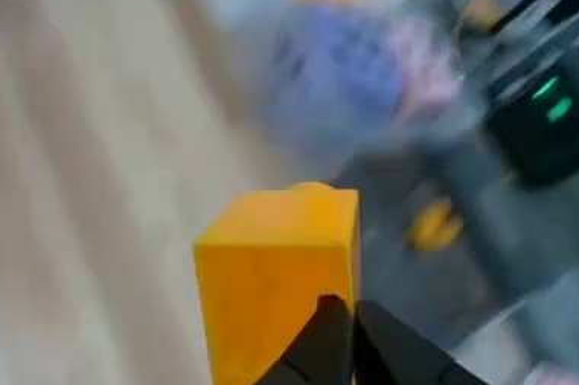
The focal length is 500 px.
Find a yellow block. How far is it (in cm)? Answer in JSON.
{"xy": [276, 253], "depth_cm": 10.1}
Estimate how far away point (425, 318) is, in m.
0.406
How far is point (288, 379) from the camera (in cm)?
6.8
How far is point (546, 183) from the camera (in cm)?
275.7
